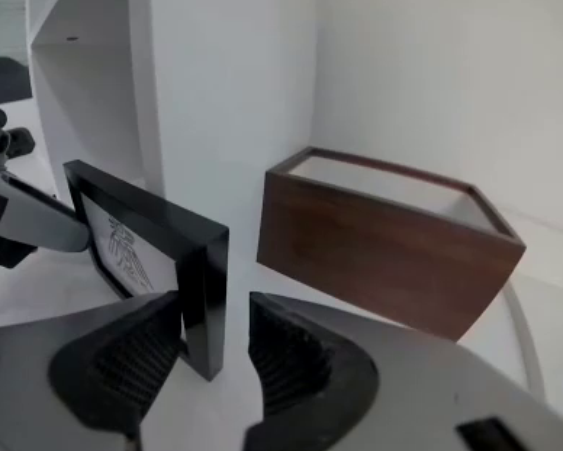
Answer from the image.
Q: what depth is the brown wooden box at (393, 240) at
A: 0.160 m
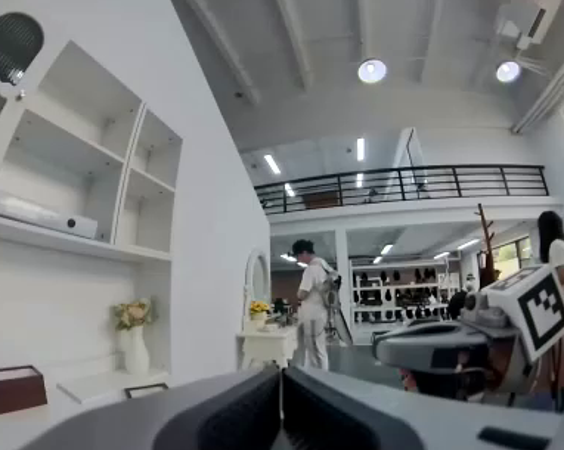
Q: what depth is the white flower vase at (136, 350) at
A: 0.737 m
